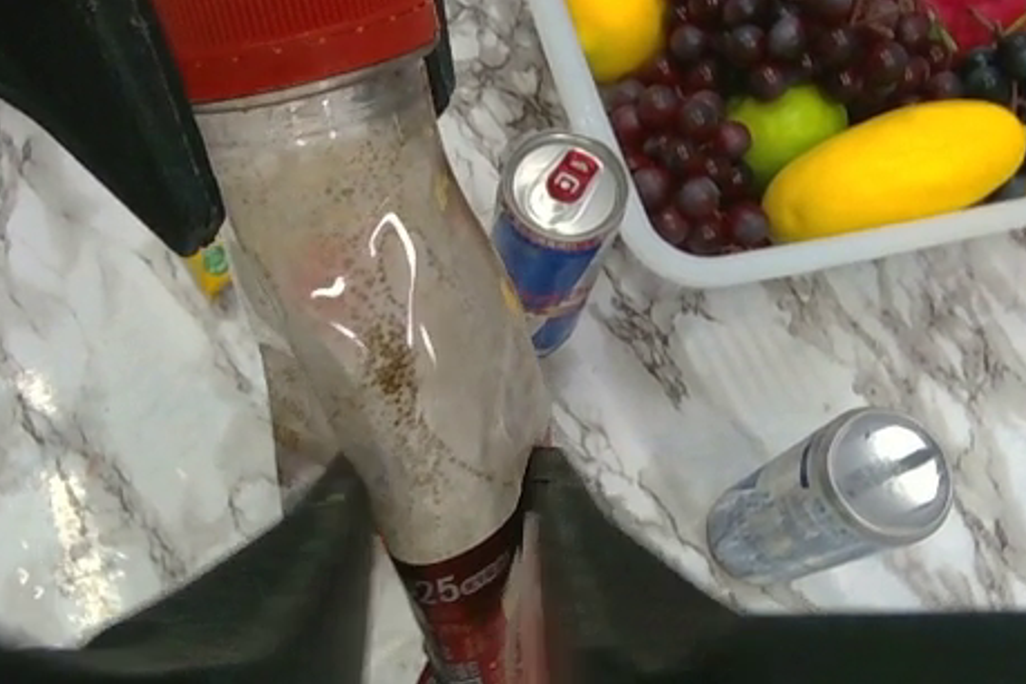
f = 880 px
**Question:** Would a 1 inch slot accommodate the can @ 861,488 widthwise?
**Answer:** no

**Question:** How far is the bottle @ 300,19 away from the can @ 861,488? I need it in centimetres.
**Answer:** 27.0 centimetres

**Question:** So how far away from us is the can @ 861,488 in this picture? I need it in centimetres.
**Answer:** 31.0 centimetres

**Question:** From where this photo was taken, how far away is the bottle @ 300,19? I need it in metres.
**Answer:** 0.106 metres

